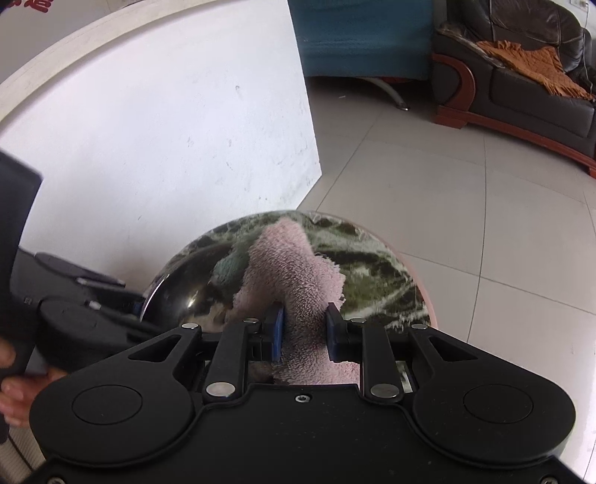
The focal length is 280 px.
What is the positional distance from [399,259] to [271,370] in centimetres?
16.4

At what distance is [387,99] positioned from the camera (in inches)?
60.59

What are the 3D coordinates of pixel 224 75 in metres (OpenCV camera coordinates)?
(-0.184, -0.395, 0.550)

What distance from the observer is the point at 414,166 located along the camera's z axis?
43.27 inches

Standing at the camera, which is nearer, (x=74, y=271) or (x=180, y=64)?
(x=74, y=271)

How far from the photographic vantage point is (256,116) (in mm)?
697

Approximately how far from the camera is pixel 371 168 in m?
1.130

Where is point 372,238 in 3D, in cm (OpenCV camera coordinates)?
(6.8, -0.5, 26.6)

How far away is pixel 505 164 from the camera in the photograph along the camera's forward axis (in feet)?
3.337

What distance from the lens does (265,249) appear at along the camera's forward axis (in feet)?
0.501

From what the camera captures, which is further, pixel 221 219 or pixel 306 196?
pixel 306 196

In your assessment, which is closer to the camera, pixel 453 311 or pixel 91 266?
pixel 91 266

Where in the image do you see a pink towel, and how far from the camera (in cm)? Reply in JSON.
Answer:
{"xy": [294, 268], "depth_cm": 14.4}

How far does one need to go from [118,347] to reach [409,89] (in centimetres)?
186.5

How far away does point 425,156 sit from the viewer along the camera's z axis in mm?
1131

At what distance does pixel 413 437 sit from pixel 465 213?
3.413 feet

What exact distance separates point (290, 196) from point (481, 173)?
2.756ft

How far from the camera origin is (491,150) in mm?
1090
